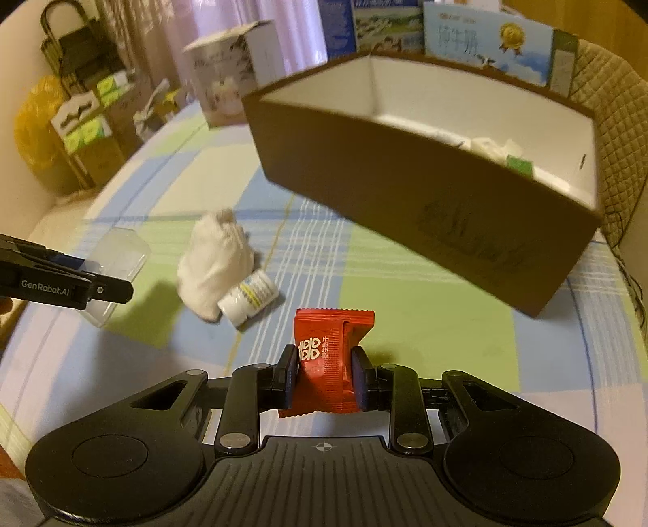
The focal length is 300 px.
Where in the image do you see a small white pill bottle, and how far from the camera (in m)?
(249,300), 0.234 m

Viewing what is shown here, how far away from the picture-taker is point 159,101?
933mm

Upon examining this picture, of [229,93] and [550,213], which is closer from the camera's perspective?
[550,213]

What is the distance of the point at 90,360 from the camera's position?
239 mm

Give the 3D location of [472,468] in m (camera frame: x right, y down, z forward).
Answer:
(0.029, 0.036, 0.046)

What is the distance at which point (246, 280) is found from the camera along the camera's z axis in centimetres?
24.1

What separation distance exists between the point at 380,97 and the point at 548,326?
0.412 m

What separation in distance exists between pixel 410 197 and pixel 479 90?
244 mm

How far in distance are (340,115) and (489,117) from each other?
0.844 feet

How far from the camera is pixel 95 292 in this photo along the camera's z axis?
16.4 centimetres

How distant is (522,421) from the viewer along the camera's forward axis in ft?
0.187

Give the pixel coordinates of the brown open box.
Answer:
(425, 202)

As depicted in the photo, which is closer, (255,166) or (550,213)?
(550,213)

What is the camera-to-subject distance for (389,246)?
277 mm

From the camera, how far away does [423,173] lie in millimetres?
195

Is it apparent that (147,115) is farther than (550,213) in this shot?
Yes

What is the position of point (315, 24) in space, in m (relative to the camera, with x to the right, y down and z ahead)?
(-0.040, -1.184, 1.028)

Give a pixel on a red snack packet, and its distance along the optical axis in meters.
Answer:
[325,356], 0.132 meters

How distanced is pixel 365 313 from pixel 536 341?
15.7cm

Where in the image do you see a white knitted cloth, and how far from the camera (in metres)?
[214, 260], 0.241 metres

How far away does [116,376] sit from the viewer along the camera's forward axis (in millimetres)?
227
